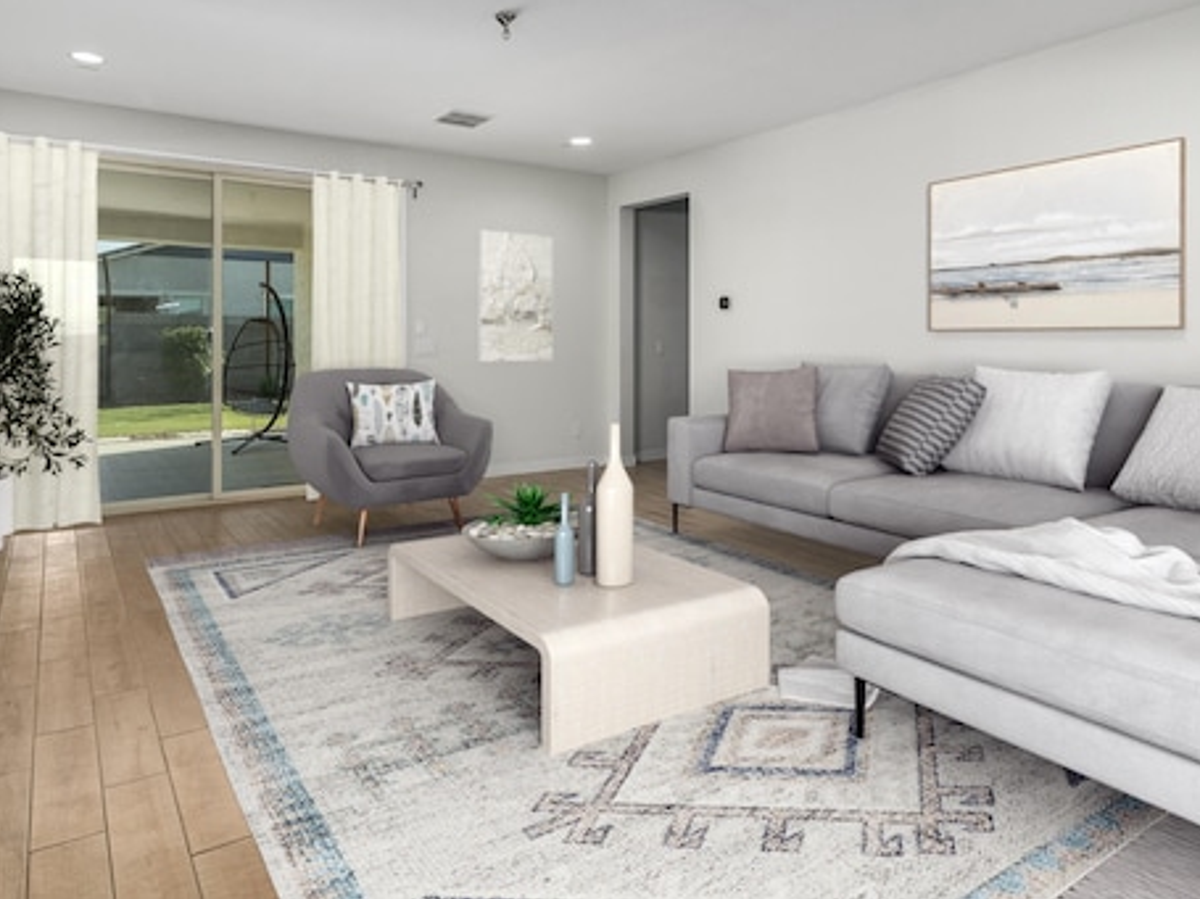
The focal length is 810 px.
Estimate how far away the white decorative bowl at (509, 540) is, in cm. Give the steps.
Edge pixels: (462, 533), (555, 535)
Real size ≈ 29.2 cm
Apparent size = sqrt((555 - 462)^2 + (535 - 533)^2) = 93 px
Depth = focal length * real size / apparent size = 810 * 29.2 / 93 = 254.3 cm
